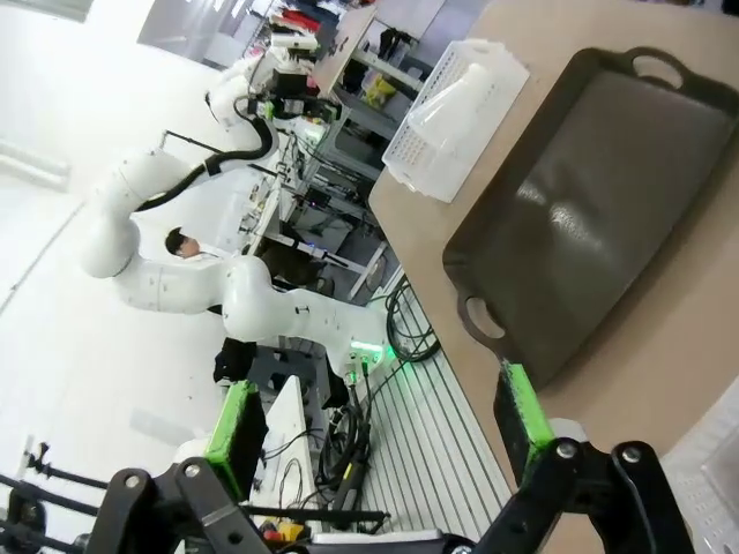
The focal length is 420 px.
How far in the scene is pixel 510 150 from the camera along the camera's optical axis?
0.587 meters

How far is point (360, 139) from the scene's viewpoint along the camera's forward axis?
278.6 cm

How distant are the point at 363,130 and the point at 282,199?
0.735 meters

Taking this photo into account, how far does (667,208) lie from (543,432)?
13.96 inches

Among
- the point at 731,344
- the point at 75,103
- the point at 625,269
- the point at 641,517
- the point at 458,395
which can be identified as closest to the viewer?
the point at 641,517

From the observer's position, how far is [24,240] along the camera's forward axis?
8.730ft

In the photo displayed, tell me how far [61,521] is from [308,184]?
7.831ft

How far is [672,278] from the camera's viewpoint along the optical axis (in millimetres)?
316

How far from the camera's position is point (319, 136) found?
2333mm

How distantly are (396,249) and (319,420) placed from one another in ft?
1.901

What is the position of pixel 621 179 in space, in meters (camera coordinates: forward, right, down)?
(0.392, 0.275, -0.117)

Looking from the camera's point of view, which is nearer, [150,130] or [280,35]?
[280,35]

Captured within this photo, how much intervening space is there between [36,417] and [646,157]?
3050 millimetres

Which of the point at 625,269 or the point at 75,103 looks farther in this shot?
the point at 75,103

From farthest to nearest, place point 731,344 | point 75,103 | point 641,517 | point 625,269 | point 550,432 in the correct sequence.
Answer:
point 75,103 > point 625,269 > point 731,344 > point 550,432 > point 641,517

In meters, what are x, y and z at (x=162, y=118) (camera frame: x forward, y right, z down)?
(3.085, -1.785, -1.439)

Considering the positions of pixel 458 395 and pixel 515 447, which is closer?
pixel 515 447

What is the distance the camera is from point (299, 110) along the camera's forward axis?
636 mm

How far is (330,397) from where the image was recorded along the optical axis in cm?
105.2

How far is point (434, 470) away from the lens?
0.715 metres

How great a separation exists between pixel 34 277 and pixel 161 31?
2566 millimetres

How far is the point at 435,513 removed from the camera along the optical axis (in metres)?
0.687

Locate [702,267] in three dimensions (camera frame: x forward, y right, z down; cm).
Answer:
(28.9, 29.4, -1.7)
